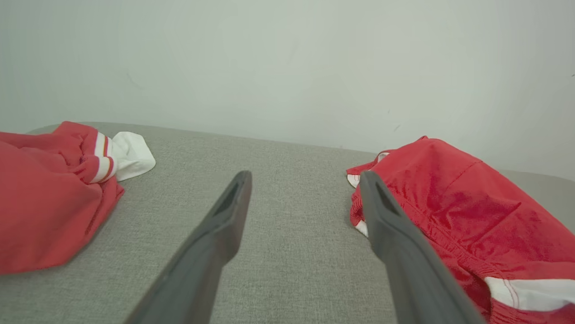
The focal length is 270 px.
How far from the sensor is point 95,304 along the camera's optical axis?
190mm

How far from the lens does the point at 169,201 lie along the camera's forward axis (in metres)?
0.279

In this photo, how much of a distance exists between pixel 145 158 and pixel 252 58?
0.297 meters

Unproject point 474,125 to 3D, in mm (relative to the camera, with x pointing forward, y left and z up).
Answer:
(609, -436, 84)

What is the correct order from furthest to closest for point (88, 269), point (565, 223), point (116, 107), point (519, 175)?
point (116, 107) → point (519, 175) → point (565, 223) → point (88, 269)

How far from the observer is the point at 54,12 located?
480 millimetres

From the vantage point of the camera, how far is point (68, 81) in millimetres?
541

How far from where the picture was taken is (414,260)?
0.068 meters

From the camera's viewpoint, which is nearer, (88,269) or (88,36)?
(88,269)

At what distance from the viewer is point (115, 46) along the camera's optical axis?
51.2cm

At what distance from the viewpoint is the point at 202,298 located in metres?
0.069

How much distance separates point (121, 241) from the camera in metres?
0.232

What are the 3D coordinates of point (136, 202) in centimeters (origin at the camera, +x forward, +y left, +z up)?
(27.1, 14.5, -3.9)

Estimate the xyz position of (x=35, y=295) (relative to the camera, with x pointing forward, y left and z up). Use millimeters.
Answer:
(189, 172, -91)

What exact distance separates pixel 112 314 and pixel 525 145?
33.51 inches

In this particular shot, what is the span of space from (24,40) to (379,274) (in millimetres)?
707

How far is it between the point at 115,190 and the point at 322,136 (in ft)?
1.417

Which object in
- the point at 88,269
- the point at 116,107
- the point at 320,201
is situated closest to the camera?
the point at 88,269

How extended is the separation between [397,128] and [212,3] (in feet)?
1.483

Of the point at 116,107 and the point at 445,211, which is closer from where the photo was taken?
the point at 445,211

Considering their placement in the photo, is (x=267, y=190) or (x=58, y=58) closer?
(x=267, y=190)

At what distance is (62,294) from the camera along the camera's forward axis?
0.632 feet

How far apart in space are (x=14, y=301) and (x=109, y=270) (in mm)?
57
